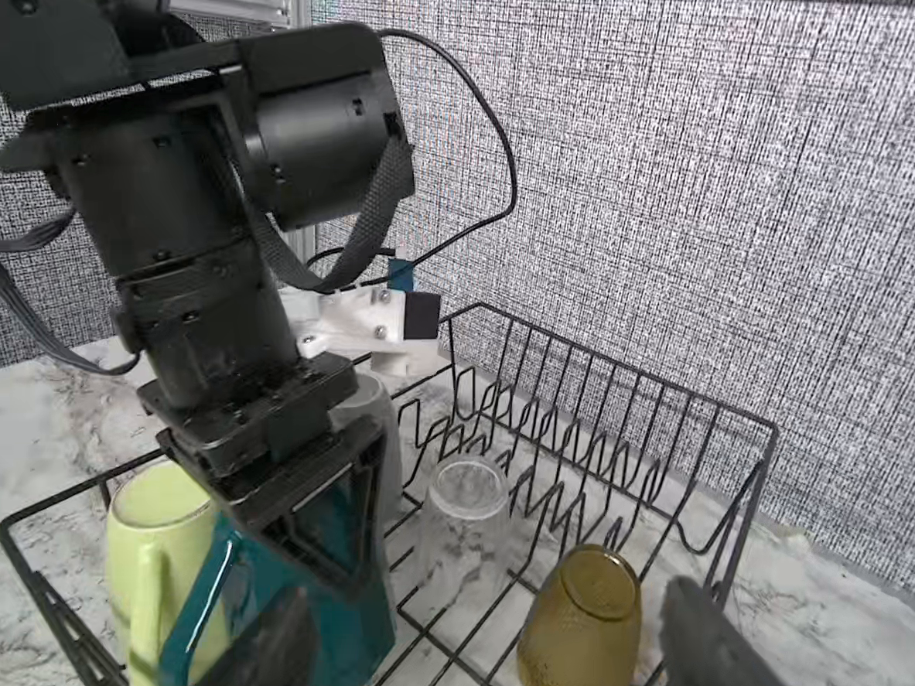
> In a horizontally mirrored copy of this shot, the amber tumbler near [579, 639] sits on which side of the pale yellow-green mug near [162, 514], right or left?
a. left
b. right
a
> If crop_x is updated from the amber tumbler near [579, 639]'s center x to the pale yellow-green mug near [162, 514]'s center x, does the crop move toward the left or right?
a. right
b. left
b
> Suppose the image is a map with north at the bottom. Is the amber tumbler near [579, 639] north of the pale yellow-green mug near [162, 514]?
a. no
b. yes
b
